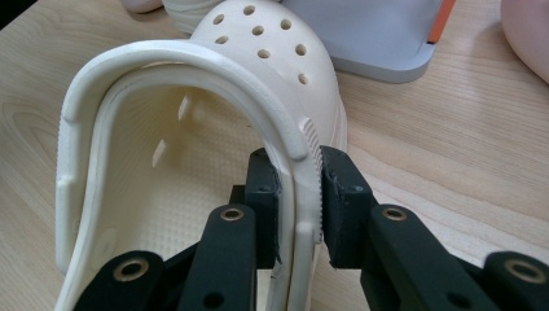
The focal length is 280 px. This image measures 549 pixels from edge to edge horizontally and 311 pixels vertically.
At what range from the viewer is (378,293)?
68 millimetres

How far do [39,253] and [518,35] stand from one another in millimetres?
358

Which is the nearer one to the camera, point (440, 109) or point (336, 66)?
point (440, 109)

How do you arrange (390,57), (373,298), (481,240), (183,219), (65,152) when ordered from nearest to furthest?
(373,298) → (65,152) → (481,240) → (183,219) → (390,57)

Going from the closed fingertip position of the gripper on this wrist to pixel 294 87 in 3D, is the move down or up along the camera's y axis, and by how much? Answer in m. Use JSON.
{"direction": "up", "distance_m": 0.038}

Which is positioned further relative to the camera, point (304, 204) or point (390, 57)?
point (390, 57)

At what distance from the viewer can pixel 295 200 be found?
87mm

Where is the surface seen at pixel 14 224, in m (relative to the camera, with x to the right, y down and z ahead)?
(-0.201, 0.054, 0.217)

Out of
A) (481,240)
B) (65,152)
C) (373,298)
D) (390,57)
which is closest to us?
(373,298)

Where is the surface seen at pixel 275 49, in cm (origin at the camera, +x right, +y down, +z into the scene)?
(0.1, -5.5, 14.7)

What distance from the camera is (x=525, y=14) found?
17.4 centimetres

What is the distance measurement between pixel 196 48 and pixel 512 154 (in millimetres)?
182

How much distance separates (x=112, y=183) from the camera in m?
0.117

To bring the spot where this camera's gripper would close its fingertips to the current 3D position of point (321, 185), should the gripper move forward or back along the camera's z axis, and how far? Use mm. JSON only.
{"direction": "back", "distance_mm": 25}

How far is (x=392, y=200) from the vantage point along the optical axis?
0.540ft

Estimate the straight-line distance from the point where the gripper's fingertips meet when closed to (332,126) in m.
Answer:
0.040

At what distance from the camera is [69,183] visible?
99 millimetres

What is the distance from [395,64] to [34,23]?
444 millimetres

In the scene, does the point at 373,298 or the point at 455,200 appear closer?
the point at 373,298

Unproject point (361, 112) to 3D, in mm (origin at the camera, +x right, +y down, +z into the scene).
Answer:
(62, -30, 197)

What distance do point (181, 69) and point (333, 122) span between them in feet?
0.266

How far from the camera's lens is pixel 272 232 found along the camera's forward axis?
0.079 meters

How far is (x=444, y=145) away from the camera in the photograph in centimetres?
17.3

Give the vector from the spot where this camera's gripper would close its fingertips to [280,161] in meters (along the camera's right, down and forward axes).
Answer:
(-0.007, -0.005, -0.026)

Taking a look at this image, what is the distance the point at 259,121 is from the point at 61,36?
1.243 feet

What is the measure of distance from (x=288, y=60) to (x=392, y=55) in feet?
0.322

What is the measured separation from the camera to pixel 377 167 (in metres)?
0.176
